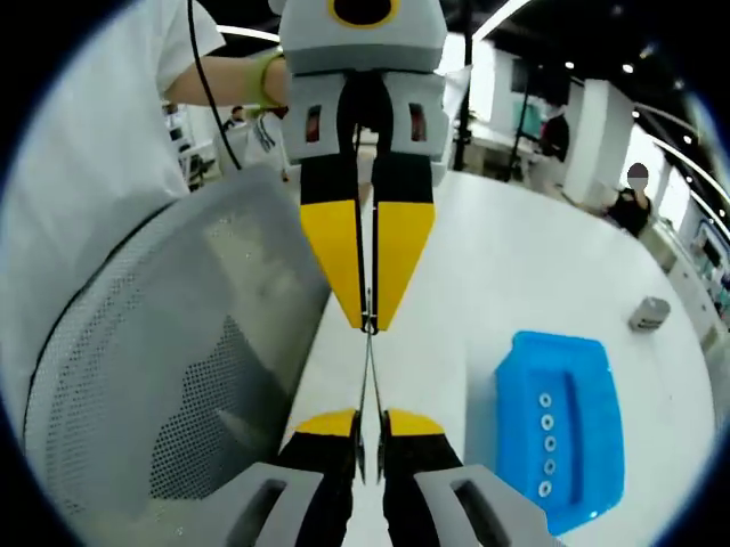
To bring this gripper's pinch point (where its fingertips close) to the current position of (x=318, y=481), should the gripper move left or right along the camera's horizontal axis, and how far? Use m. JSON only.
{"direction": "left", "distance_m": 0.017}

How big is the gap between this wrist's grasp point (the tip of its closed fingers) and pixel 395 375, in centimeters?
8.0

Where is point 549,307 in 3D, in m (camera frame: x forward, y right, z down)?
(0.260, 0.243, 0.021)

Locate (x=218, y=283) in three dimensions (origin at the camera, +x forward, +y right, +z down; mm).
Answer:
(180, -128, -7)

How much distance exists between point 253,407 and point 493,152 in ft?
9.242

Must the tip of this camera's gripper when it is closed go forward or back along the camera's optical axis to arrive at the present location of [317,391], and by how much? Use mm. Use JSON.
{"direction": "forward", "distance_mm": 65}

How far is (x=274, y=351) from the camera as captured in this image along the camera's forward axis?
0.709 ft

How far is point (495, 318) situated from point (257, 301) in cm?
25.2

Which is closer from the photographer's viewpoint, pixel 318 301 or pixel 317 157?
pixel 317 157

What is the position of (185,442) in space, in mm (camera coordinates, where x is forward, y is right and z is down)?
(119, -141, 117)

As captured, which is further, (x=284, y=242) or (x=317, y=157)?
(x=284, y=242)

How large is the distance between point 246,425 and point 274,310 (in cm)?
11.4

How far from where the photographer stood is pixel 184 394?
0.444 ft

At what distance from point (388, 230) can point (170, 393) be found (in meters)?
0.189

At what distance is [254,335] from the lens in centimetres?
20.4

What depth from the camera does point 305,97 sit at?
81 mm

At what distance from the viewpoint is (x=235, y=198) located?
0.188 m

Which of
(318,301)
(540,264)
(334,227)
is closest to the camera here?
(334,227)

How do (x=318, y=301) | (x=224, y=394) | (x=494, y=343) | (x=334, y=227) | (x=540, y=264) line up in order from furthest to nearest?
(x=540, y=264) > (x=318, y=301) > (x=494, y=343) > (x=224, y=394) > (x=334, y=227)

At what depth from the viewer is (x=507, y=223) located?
16.13 inches

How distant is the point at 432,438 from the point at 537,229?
1.661 feet

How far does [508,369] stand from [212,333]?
0.250 metres

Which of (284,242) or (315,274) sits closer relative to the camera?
(284,242)

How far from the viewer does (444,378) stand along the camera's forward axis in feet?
0.654

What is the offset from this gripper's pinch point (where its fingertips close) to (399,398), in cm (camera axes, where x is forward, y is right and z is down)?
(6.2, 2.2, 2.8)

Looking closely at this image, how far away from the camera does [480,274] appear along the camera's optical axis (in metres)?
0.299

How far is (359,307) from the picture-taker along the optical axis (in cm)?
8.8
